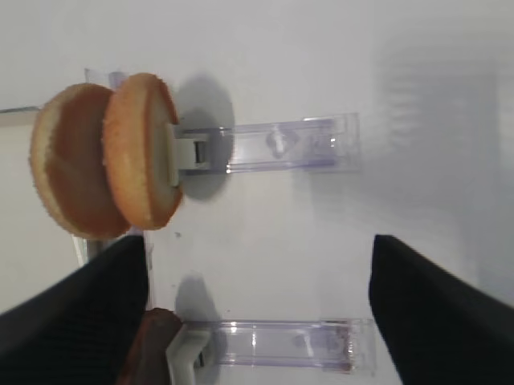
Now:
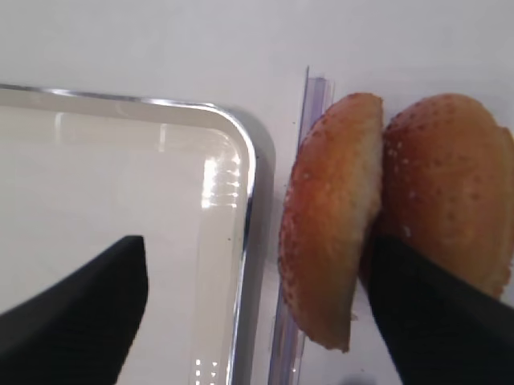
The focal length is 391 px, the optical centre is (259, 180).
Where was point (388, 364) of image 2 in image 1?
[206, 264]
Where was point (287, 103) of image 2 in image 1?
hidden
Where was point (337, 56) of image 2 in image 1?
[126, 54]
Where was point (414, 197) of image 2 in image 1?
[103, 142]
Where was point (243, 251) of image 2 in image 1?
hidden
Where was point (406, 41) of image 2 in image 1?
[168, 34]
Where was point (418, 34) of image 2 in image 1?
[174, 28]
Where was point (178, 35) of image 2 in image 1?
[19, 61]
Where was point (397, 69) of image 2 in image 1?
[167, 56]
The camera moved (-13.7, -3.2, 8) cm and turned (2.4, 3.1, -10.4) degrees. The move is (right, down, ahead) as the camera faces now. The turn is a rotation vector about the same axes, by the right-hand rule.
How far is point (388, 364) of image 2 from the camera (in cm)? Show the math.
Same point in image 1: (206, 264)
Lens distortion: small
With the camera's turn undone = (206, 264) rotated by (-2.4, -3.1, 10.4) degrees = (168, 269)
Disparity in x = 168 − 388 = -220 px
Pixels from centre = 168 − 259 = -91 px
Depth = (focal length × move right − pixels from centre × move ahead) / disparity = (391 × (-13.7) − (-91) × 8) / (-220) = (-5356.7 − (-728)) / (-220) = -4628.7 / (-220) = 21.0 cm
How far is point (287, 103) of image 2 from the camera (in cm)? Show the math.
Same point in image 1: hidden, so can't triangulate
Estimated depth ≈ 21.2 cm
